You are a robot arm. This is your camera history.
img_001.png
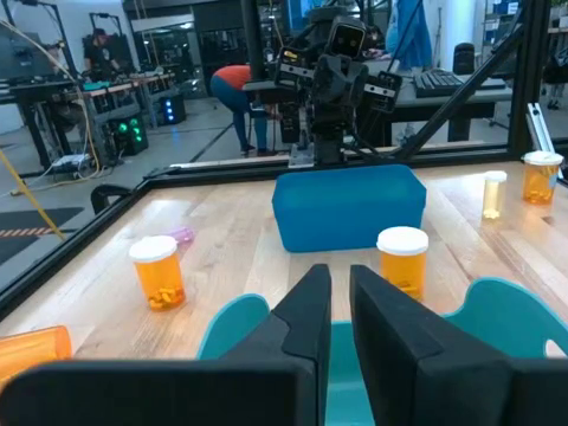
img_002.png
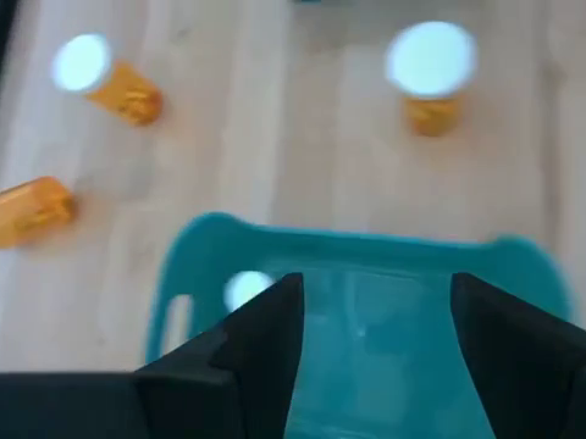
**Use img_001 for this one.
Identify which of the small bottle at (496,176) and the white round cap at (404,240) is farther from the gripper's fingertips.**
the small bottle

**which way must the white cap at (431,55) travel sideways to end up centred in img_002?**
left

